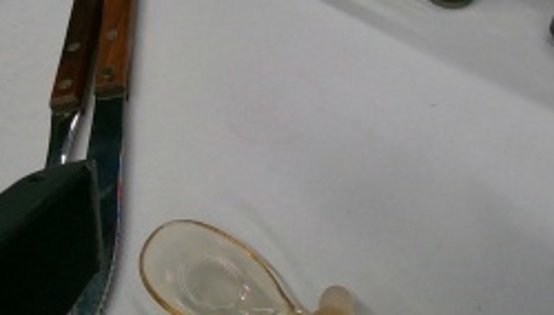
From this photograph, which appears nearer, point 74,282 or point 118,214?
point 74,282

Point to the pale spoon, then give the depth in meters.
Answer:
(255,300), 0.139 meters

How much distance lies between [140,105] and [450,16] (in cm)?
14.0

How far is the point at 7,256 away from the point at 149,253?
0.304ft

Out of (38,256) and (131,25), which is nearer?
(38,256)

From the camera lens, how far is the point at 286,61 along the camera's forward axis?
0.206 m

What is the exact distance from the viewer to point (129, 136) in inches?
7.56

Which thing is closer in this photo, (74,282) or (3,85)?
(74,282)

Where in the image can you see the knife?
(100, 151)

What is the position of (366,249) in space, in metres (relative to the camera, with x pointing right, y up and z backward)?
(0.027, -0.027, -0.145)

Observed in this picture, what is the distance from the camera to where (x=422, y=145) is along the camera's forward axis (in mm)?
167

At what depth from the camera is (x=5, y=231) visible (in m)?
0.065

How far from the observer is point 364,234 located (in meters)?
0.149

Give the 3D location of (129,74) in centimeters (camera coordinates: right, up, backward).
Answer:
(-6.7, 3.8, -21.7)

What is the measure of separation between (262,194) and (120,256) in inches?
1.97

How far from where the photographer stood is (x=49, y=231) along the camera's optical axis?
2.89 inches

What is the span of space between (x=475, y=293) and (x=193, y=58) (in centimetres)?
15.0

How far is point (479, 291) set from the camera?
0.433 ft

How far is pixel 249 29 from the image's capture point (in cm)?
22.5
